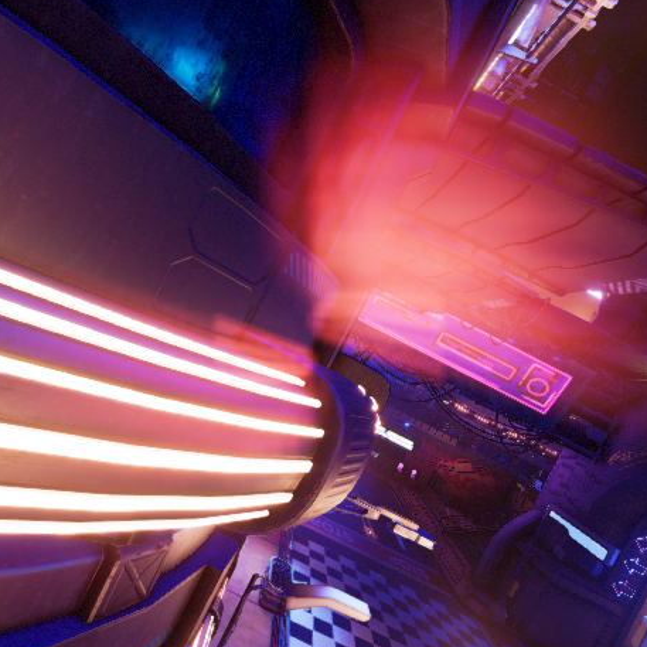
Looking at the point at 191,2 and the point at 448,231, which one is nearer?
the point at 191,2

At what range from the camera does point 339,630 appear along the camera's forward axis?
17217 mm

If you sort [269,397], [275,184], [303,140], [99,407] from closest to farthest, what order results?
[99,407] → [269,397] → [275,184] → [303,140]

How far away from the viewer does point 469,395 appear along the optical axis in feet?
88.1

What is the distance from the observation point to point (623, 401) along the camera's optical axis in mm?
26073

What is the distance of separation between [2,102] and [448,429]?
53320 millimetres

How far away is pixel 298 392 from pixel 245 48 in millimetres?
1991

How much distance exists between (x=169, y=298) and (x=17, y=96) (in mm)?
840

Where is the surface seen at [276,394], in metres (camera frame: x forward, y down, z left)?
(1.74, 0.28, 0.18)

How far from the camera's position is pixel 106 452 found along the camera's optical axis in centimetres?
119

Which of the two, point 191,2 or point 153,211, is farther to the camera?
point 191,2

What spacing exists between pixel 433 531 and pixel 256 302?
3865 cm

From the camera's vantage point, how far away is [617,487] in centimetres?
2482

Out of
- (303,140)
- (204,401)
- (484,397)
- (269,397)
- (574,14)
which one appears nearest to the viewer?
(204,401)

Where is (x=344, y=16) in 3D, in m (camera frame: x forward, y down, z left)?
(2.90, -1.89, -0.13)

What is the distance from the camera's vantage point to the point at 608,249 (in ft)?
21.8

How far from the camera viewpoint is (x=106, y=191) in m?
1.64

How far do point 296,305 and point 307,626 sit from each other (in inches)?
708

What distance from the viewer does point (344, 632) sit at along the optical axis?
1730 cm

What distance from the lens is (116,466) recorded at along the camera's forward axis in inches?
49.0

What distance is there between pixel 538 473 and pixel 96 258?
54.8 m

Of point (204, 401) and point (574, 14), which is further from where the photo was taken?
point (574, 14)

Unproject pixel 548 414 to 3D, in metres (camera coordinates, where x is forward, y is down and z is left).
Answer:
(25.73, 5.18, -12.70)
